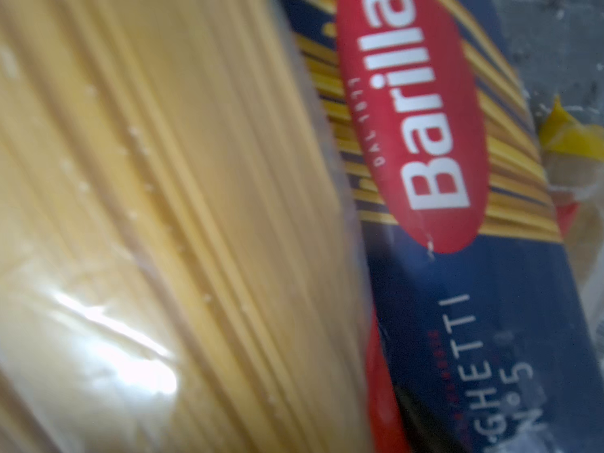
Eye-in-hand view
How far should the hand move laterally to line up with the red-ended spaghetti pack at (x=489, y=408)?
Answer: Maybe 2.3 inches to the right.
